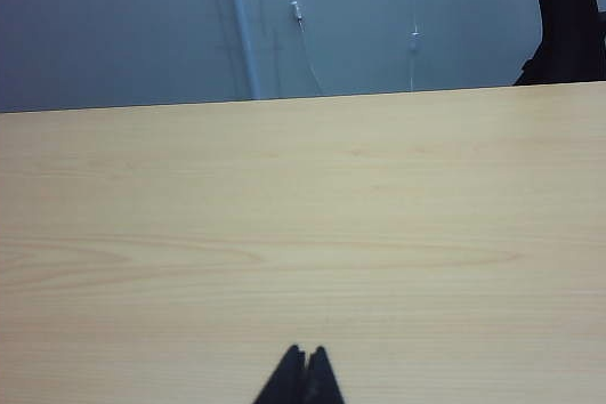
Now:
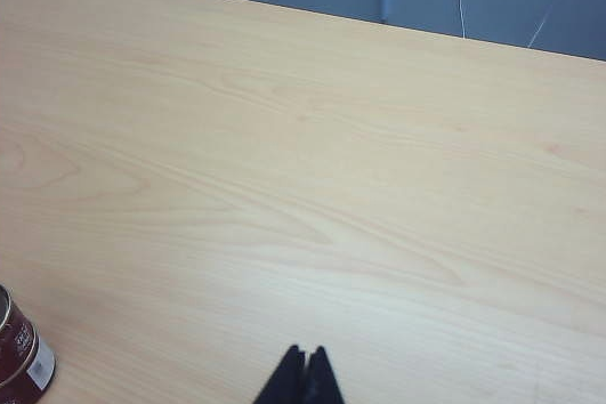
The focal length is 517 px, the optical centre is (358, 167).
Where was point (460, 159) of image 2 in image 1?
[270, 175]
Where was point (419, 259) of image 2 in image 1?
[220, 252]
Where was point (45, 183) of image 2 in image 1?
out of view
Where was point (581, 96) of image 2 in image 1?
[383, 116]
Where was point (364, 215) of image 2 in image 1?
[168, 232]
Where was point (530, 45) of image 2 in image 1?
hidden
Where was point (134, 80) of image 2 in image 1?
out of view
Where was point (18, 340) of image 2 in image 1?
out of view
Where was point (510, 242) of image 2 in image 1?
[311, 221]
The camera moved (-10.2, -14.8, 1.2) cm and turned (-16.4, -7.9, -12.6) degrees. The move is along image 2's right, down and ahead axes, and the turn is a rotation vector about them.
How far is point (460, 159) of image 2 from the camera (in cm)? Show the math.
Match in image 1: (270, 175)
Lens distortion: small
With the camera's turn undone = (270, 175) rotated by (16.4, 7.9, 12.6) degrees = (357, 13)
Shift in y = 13 - 159 = -146 px
Pixels from centre = 13 - 167 = -154 px
Depth = (focal length × move down - pixels from centre × move ahead) / shift = (517 × (-14.8) - (-154) × 1.2) / (-146) = (-7651.6 - (-184.8)) / (-146) = -7466.8 / (-146) = 51.1 cm
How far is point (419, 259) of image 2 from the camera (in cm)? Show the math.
Match in image 1: (220, 252)
Lens distortion: small
With the camera's turn undone = (220, 252) rotated by (16.4, 7.9, 12.6) degrees = (295, 80)
Shift in y = 80 - 259 = -179 px
Pixels from centre = 80 - 167 = -87 px
Depth = (focal length × move down - pixels from centre × move ahead) / shift = (517 × (-14.8) - (-87) × 1.2) / (-179) = (-7651.6 - (-104.4)) / (-179) = -7547.2 / (-179) = 42.2 cm
